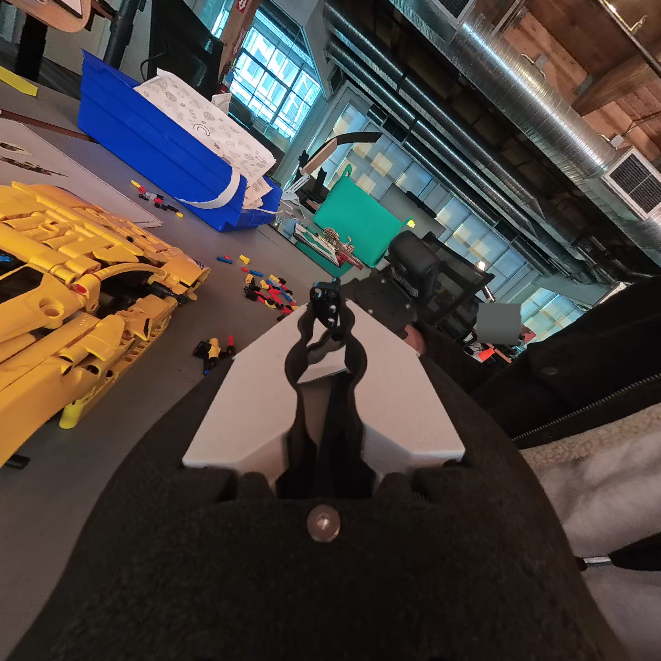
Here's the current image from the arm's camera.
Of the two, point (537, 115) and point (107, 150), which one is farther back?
Point (537, 115).
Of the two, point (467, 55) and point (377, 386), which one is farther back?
Point (467, 55).
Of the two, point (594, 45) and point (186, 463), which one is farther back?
Point (594, 45).
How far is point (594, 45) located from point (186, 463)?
468.4 cm.
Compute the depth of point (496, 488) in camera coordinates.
5.9 cm.
